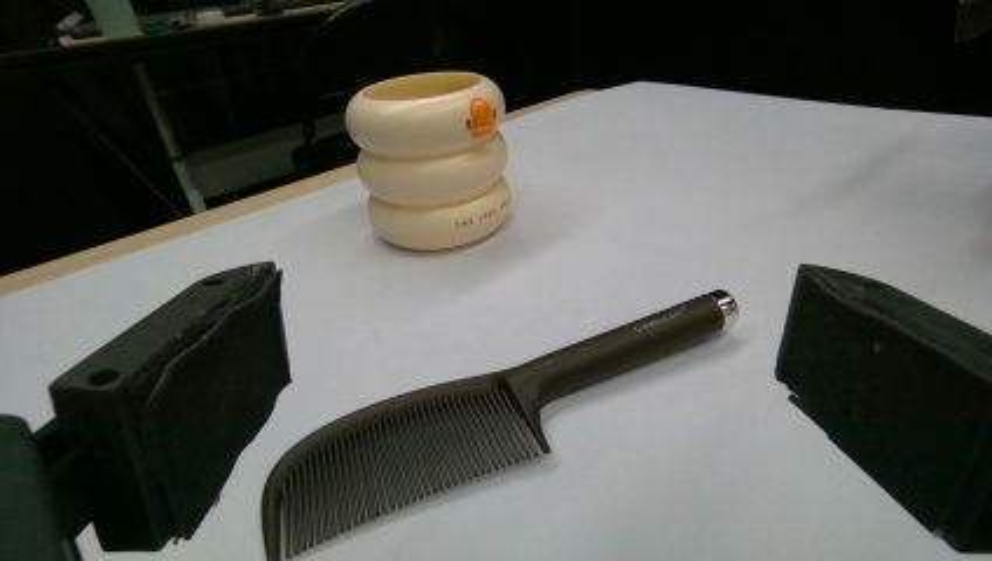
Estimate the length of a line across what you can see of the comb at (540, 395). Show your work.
Physical size ≈ 21.4 cm
Edge pixels: (263, 509), (735, 315)
Apparent size = √((735 − 263)² + (509 − 315)²) = 510 px
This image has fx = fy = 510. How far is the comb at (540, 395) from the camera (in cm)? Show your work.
Depth = focal length × physical size / apparent size = 510 × 21.4 / 510 = 21.4 cm
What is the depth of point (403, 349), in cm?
26.0
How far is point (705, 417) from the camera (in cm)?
20.8
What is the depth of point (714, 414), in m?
0.208
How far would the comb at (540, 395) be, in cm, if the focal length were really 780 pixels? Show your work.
Depth = focal length × physical size / apparent size = 780 × 21.4 / 510 = 32.7 cm
